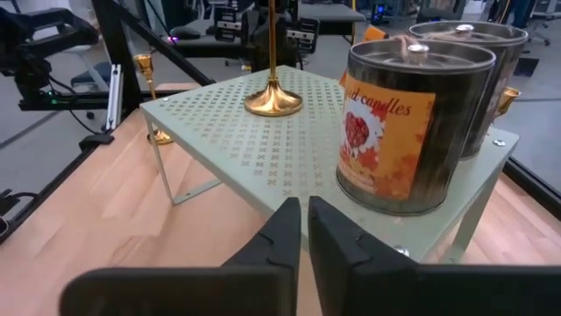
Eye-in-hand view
If the orange tag at pixel [374, 34] were pushed sideways toward the image's nearest edge, would it go right or left?
right
Would the orange tag at pixel [374, 34] mostly fit inside a crop of the image's left half?
no
